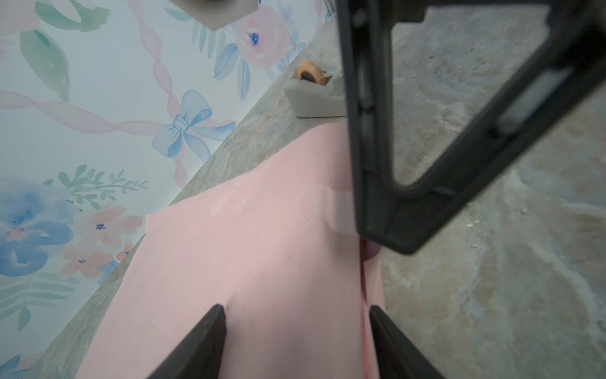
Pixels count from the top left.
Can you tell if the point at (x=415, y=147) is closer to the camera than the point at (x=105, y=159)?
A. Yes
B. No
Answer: A
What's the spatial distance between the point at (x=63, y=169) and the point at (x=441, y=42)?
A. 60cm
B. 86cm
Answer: A
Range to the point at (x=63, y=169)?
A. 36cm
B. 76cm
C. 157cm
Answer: A
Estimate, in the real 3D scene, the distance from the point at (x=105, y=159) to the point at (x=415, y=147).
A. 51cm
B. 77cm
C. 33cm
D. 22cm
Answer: A
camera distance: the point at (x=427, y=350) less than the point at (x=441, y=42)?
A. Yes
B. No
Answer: A
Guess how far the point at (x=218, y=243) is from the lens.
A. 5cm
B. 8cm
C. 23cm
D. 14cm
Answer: D
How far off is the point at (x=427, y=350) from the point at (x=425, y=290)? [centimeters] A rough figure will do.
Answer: 3cm
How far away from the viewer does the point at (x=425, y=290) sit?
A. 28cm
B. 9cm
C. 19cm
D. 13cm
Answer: D
